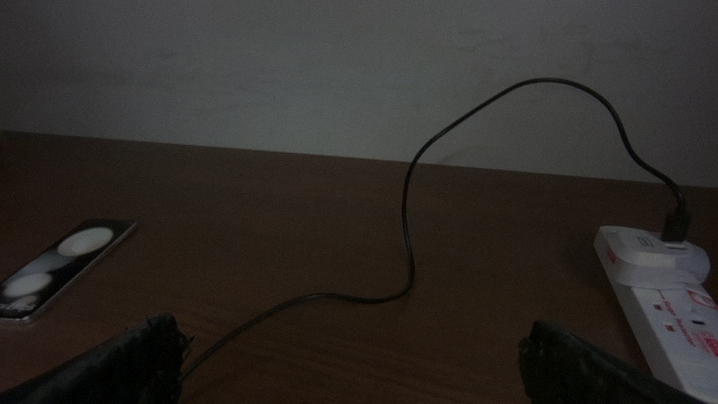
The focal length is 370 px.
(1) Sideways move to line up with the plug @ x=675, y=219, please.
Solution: Right: 10.5 inches
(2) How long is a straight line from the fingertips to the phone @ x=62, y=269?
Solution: 16.8 inches
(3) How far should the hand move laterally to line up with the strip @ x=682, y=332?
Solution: Right: 9.5 inches
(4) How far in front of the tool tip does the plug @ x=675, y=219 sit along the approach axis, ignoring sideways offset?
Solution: 7.8 inches
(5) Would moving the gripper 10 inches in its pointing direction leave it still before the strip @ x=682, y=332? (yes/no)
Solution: No
